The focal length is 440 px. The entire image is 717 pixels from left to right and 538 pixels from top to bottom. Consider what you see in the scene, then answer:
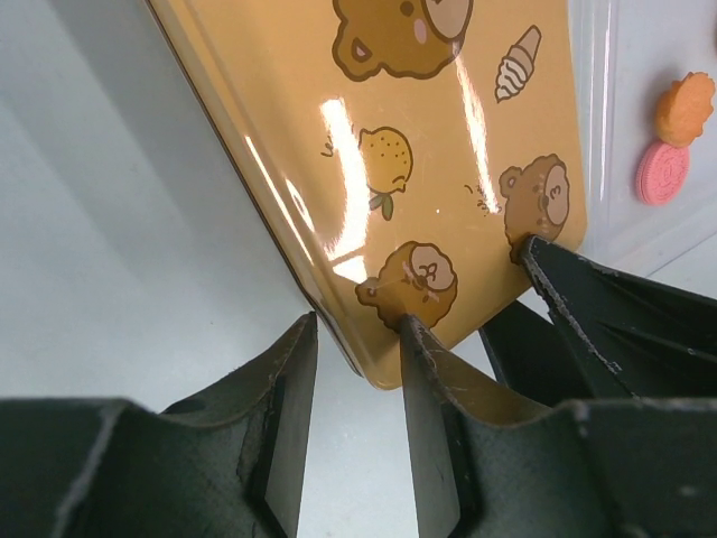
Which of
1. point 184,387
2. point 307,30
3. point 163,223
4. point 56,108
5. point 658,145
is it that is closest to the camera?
point 307,30

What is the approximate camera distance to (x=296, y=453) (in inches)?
4.22

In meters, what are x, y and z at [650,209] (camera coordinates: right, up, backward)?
(0.209, 0.046, -0.314)

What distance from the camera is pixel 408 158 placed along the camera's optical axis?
5.45 inches

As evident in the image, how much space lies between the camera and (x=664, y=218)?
32.9 cm

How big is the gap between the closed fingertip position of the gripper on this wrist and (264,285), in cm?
6.3

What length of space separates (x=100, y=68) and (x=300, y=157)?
0.252ft

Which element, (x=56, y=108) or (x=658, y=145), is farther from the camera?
(x=658, y=145)

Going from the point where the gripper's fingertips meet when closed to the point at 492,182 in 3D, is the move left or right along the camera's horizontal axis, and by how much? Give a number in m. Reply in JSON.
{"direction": "right", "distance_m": 0.048}

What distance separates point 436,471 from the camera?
0.081 m

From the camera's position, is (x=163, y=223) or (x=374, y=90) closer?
(x=374, y=90)

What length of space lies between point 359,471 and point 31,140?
238 mm

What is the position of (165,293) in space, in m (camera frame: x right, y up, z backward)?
(-0.080, -0.008, -0.176)

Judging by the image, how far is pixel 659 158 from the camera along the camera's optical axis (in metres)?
0.284

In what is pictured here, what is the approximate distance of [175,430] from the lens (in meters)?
0.042

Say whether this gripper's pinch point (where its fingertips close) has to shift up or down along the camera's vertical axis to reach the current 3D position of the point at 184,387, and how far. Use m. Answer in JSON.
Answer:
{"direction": "down", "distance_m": 0.034}

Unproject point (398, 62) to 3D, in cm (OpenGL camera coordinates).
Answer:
(1.0, 6.1, -12.7)

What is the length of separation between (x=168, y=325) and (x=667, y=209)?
1.141 ft

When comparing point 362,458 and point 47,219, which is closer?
point 47,219

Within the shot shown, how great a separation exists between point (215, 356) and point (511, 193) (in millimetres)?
143

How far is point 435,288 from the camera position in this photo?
0.529ft

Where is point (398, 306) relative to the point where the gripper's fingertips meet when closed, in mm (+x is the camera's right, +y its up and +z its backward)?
(15, 6, -7)

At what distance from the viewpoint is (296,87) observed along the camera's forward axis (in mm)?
117

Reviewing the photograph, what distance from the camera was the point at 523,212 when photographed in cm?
16.8

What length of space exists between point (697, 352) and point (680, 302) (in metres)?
0.018

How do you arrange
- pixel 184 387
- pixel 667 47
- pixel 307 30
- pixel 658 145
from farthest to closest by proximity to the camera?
1. pixel 658 145
2. pixel 667 47
3. pixel 184 387
4. pixel 307 30

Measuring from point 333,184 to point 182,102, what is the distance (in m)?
0.069
